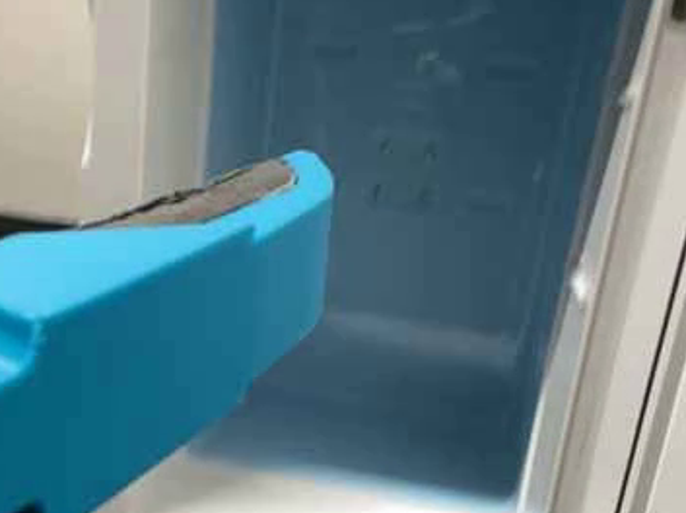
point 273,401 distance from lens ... 579mm
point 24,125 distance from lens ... 1095mm
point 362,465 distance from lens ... 512mm
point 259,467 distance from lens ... 498mm
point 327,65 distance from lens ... 550mm
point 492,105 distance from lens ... 538mm
